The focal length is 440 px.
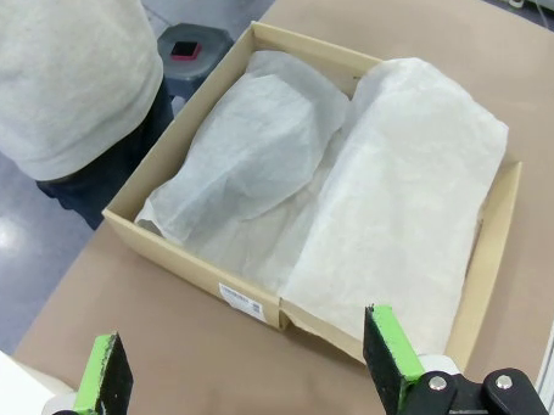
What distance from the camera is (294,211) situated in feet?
1.872

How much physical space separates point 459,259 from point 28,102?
60.3 cm

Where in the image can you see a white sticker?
(246,302)

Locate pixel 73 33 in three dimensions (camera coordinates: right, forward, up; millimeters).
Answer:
(-278, 532, 240)

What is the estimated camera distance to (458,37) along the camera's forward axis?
2.352 ft

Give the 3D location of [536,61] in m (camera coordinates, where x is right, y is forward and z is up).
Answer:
(0.486, 0.691, 0.260)

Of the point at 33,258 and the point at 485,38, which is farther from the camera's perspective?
the point at 33,258

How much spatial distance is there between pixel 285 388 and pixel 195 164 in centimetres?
27.1

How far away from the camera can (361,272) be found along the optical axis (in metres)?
0.434

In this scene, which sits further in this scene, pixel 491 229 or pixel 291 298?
pixel 491 229

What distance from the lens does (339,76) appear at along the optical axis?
1.924 feet

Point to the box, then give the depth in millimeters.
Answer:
[194, 261], 414 millimeters

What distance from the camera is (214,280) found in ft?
1.422

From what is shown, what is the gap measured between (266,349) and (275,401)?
0.199ft

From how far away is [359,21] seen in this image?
2.417ft

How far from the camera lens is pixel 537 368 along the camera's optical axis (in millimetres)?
460

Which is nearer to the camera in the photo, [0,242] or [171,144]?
[171,144]

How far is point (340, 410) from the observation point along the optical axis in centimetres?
45.6

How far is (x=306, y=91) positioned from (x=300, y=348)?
0.313m
